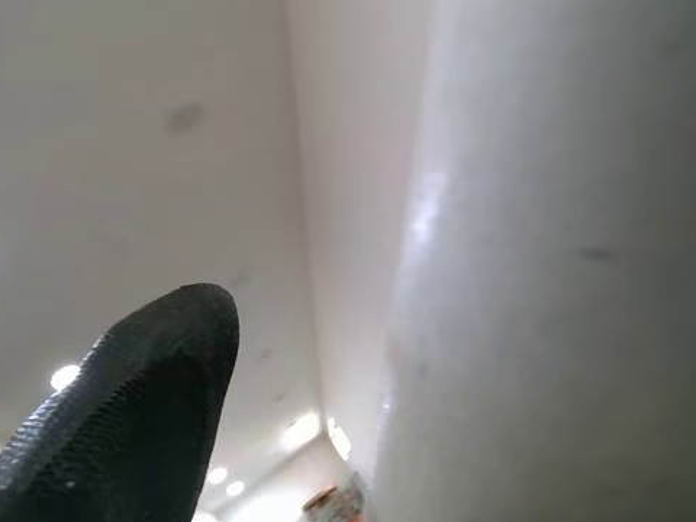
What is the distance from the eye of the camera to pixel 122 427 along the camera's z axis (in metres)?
0.066

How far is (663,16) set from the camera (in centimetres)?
6.4

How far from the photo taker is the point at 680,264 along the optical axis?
2.37 inches

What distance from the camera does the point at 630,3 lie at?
0.069 meters

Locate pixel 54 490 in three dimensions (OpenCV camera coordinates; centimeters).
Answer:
(-2.8, 2.2, 5.9)

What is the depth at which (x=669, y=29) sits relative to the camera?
63mm

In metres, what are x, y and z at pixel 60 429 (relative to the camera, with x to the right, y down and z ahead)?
(-0.029, 0.017, 0.062)

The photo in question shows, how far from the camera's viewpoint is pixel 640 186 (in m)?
0.065

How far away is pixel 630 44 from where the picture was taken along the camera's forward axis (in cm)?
6.8

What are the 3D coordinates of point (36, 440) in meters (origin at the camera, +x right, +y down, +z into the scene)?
(-0.031, 0.018, 0.062)

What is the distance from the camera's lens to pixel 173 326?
0.258ft

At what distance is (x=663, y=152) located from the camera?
0.062m
